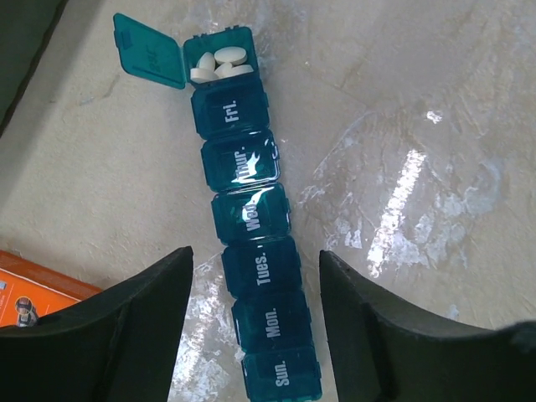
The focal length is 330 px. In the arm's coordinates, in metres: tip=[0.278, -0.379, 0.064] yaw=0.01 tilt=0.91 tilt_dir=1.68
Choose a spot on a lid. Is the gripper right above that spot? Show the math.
Lid: pixel (149, 54)
Going straight down, the gripper lands at: (262, 253)
Error right in the picture: about -0.052 m
Error up in the picture: about 0.096 m
Picture right, in the arm's axes = (cos(yaw), sin(yaw)) = (cos(0.01), sin(0.01)) = (1.000, 0.010)
Picture up, in the arm's axes = (-sin(yaw), cos(yaw)) = (-0.010, 1.000)
Move = error right * picture right + error up * picture up = -0.052 * (1.000, 0.010) + 0.096 * (-0.010, 1.000) = (-0.053, 0.095) m
Goal = tip + move = (0.278, -0.379) + (-0.053, 0.095) = (0.225, -0.284) m
Distance to move = sqrt((-0.053)^2 + 0.095^2) = 0.109 m
Lined up (within 0.02 m)? 0.109 >= 0.02, so no
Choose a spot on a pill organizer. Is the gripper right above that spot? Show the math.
Pill organizer: pixel (229, 100)
Going straight down, the gripper lands at: (262, 253)
Error right in the picture: about -0.017 m
Error up in the picture: about 0.080 m
Picture right, in the arm's axes = (cos(yaw), sin(yaw)) = (cos(0.01), sin(0.01)) = (1.000, 0.010)
Picture up, in the arm's axes = (-sin(yaw), cos(yaw)) = (-0.010, 1.000)
Move = error right * picture right + error up * picture up = -0.017 * (1.000, 0.010) + 0.080 * (-0.010, 1.000) = (-0.018, 0.080) m
Goal = tip + move = (0.278, -0.379) + (-0.018, 0.080) = (0.260, -0.299) m
Distance to move = sqrt((-0.018)^2 + 0.080^2) = 0.082 m
Lined up (within 0.02 m)? 0.082 >= 0.02, so no
